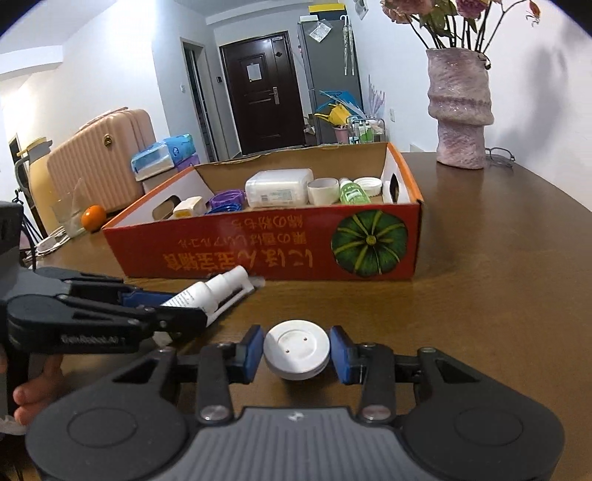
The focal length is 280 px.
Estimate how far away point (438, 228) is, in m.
0.279
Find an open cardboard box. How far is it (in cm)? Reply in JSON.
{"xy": [266, 252], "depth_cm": 22.5}
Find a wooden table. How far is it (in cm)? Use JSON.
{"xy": [500, 289], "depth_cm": 18.8}
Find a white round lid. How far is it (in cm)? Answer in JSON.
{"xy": [296, 350], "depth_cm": 13.7}
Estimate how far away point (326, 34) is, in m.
2.089
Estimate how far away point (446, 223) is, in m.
0.285
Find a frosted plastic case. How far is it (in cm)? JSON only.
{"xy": [278, 187], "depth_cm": 35.7}
